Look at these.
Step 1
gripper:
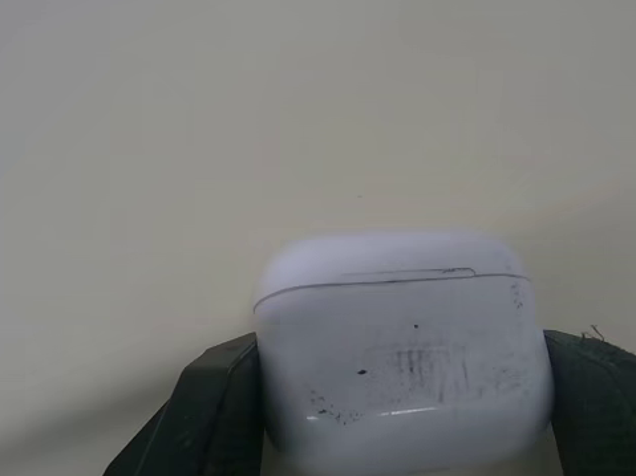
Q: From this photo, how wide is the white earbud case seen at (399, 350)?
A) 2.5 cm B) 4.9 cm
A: B
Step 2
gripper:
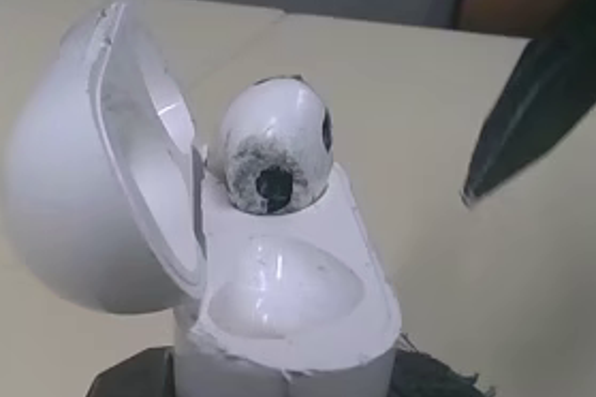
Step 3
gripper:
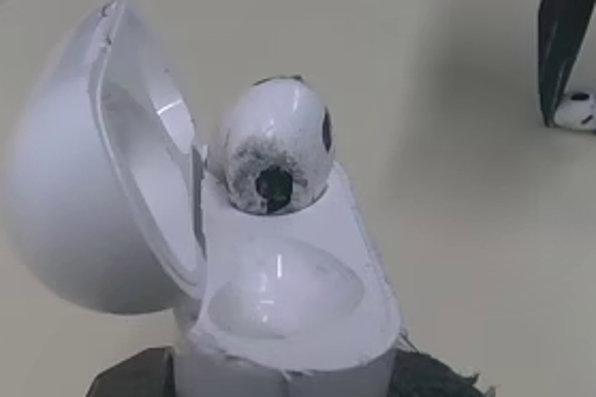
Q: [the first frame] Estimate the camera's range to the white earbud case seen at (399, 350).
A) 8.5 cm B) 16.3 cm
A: A
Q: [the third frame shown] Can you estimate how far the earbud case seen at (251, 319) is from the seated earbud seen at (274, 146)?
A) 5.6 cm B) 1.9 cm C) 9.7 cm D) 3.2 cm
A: B
